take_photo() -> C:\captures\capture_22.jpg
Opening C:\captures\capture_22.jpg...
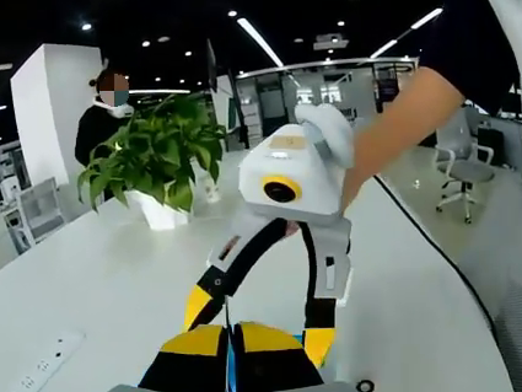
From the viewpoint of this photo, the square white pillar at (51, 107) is 2.15 m away.
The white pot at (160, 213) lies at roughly 0.64 m from the camera.
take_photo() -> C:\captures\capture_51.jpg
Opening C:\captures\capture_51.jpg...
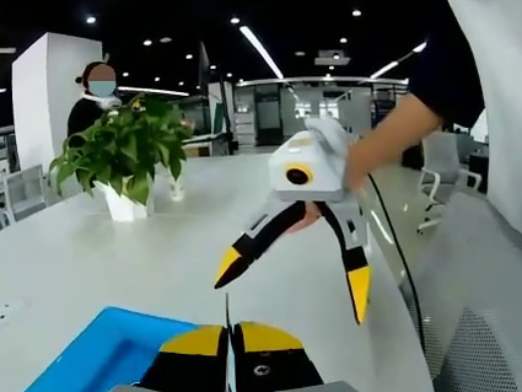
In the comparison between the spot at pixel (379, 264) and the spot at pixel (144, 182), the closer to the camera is the spot at pixel (379, 264).
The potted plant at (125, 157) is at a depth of 0.55 m.
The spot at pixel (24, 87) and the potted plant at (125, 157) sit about 3.40 m from each other.
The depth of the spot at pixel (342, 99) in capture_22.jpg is 5.17 m.
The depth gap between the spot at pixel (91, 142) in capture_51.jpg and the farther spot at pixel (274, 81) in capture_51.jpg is 4.69 m.
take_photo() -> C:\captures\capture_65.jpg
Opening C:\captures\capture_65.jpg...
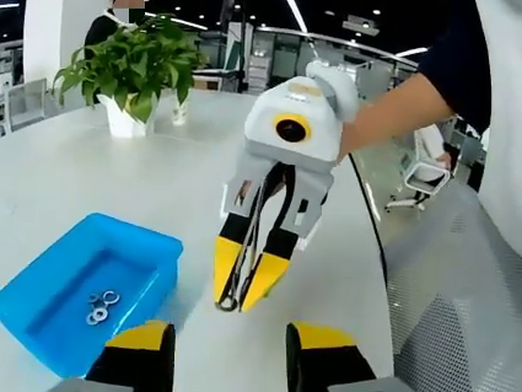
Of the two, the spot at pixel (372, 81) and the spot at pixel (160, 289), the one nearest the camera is the spot at pixel (160, 289).
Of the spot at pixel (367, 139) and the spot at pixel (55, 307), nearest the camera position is the spot at pixel (55, 307).
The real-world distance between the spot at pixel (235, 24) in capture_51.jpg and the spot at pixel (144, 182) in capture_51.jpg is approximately 3.98 m.
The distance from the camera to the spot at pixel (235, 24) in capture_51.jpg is 3.48 m.
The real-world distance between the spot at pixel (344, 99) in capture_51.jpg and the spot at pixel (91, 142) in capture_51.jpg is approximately 5.58 m.
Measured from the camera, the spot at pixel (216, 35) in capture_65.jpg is 4.59 m away.
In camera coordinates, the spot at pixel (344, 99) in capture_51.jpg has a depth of 5.22 m.
